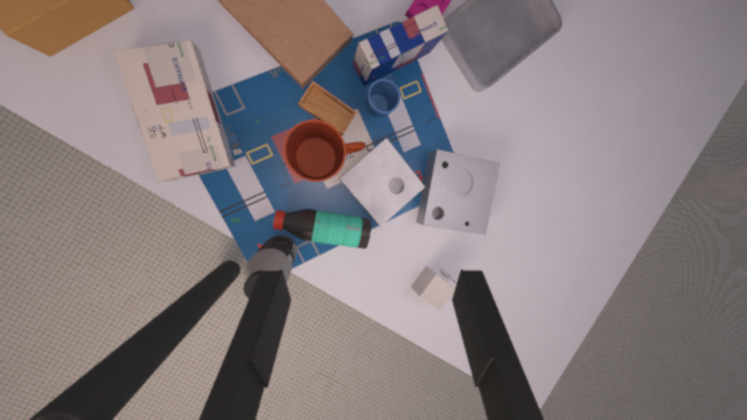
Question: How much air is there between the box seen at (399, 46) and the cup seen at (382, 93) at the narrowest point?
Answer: 0.012m

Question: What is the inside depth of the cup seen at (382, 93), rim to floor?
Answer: 0.047m

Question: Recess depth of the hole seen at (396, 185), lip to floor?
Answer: 0.019m

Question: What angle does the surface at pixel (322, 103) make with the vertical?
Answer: 89 deg

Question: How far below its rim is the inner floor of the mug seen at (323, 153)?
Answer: 0.088m

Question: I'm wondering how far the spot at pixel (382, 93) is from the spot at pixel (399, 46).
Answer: 0.078m

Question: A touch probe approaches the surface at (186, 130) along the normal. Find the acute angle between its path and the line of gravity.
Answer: 0 deg

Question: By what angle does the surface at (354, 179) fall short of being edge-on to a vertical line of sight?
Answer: 90 deg

